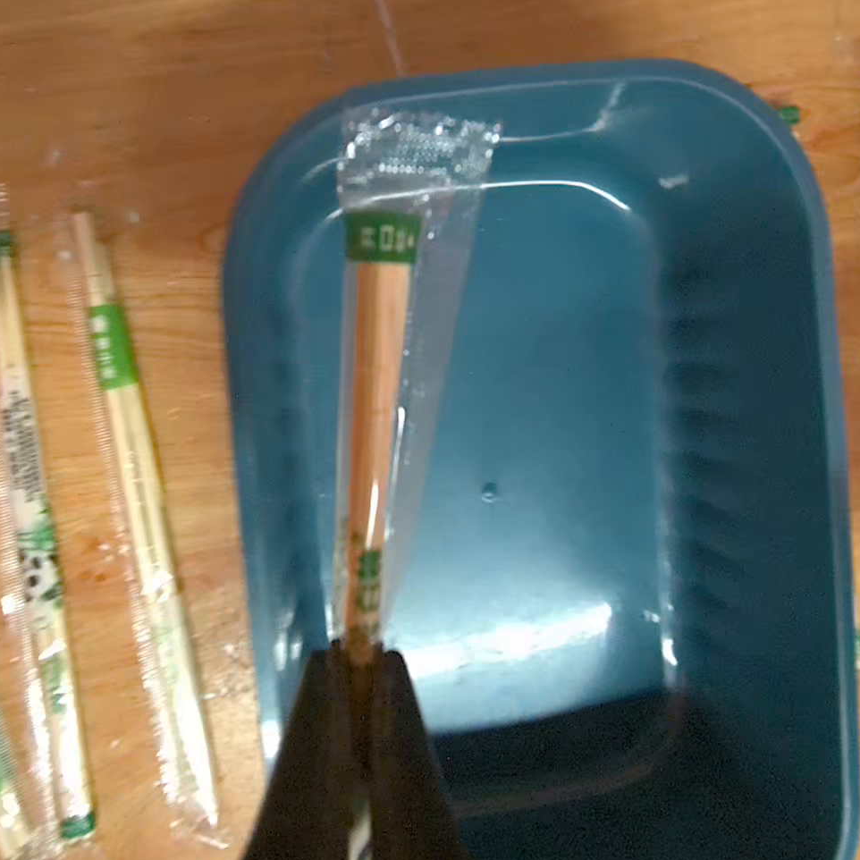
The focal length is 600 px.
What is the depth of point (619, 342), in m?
0.222
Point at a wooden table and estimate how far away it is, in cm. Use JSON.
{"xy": [37, 5], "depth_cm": 20.6}
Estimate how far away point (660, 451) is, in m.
0.225
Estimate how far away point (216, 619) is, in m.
0.220
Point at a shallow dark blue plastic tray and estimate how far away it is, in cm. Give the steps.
Pixel: (831, 472)
Endpoints: (237, 506), (847, 469)
Size in pixels = sqrt((847 - 237)**2 + (506 - 469)**2) = 611 px
True size ~ 17.0 cm
Depth = focal length * true size / size in pixels = 600 * 17.0 / 611 = 16.7 cm
